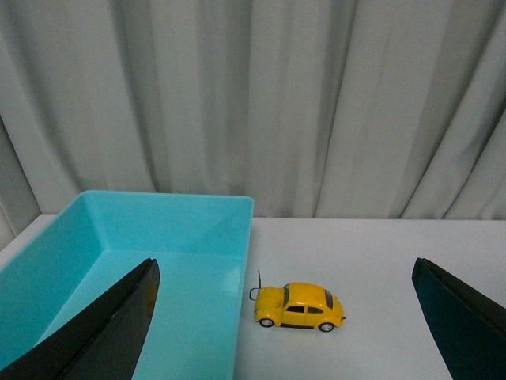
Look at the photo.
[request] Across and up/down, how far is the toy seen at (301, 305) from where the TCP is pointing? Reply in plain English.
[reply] In its own frame, the gripper should go toward the toy seen at (301, 305) by 4.7 cm right and 21.7 cm down.
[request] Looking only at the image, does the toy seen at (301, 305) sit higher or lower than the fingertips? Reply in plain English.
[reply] In the image, the toy seen at (301, 305) appears lower than the fingertips.
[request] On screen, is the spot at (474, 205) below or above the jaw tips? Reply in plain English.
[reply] In the picture, the spot at (474, 205) is above the jaw tips.
